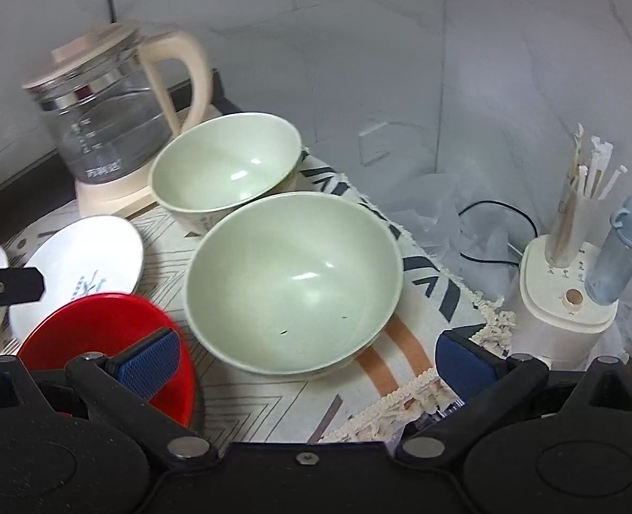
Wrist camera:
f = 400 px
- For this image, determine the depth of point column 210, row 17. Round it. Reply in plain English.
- The depth of point column 210, row 17 is 51cm.
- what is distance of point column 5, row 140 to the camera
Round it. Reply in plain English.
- The depth at point column 5, row 140 is 43cm.
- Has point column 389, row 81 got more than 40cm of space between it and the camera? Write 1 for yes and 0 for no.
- 1
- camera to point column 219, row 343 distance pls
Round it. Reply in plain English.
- Measured from the camera, point column 219, row 343 is 26cm away.
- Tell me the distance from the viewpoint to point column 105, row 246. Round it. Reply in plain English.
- From where the picture was taken, point column 105, row 246 is about 39cm away.
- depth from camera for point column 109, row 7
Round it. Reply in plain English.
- The distance between the lens and point column 109, row 7 is 41cm.
